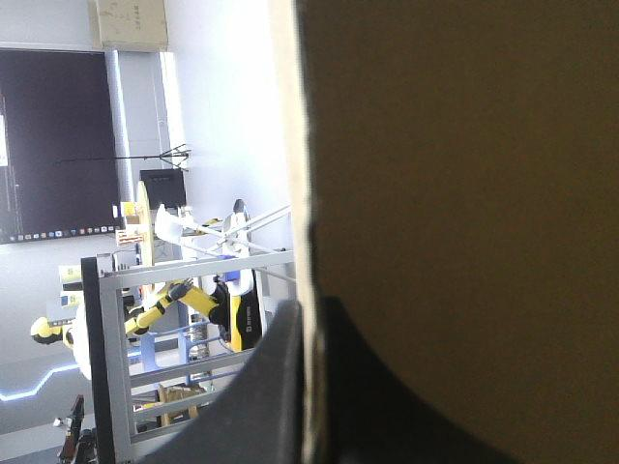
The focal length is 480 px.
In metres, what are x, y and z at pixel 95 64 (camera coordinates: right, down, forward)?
(-2.204, -1.513, 5.056)

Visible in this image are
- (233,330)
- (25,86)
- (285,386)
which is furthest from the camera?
(25,86)

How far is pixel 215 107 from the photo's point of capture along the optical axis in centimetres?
373.5

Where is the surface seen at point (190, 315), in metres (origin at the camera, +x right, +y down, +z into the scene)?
(-1.154, 1.073, 4.786)

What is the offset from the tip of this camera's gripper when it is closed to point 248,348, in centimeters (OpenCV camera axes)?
(-42.2, 99.1, 337.3)

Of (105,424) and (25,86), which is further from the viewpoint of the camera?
(25,86)

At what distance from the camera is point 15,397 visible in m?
4.373

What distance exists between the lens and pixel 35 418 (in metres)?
4.402

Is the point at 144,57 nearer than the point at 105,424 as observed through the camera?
No

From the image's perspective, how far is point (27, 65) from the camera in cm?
482.8

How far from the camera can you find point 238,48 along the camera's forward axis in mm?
3167

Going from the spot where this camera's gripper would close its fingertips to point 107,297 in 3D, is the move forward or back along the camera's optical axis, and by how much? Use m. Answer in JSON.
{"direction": "forward", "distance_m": 1.481}

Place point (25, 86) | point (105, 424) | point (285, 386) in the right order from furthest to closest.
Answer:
point (25, 86) → point (105, 424) → point (285, 386)

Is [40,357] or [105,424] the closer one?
[105,424]

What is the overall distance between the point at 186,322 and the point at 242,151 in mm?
2298

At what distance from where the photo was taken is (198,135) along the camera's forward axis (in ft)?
13.978

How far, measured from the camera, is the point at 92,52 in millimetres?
5061

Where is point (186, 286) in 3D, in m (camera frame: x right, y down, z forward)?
(-0.912, 0.598, 3.655)

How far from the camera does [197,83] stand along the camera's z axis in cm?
413.6

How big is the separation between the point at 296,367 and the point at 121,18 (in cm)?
580.0

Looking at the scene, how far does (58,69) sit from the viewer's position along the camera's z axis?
492.3 cm

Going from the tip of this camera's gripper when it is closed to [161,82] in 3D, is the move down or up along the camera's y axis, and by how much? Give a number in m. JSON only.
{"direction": "up", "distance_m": 1.402}

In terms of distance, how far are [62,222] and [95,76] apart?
156.1 cm

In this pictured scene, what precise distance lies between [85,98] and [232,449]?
552.6cm

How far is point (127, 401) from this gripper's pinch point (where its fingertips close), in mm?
1776

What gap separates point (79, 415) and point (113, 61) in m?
3.868

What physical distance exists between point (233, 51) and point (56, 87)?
2582 mm
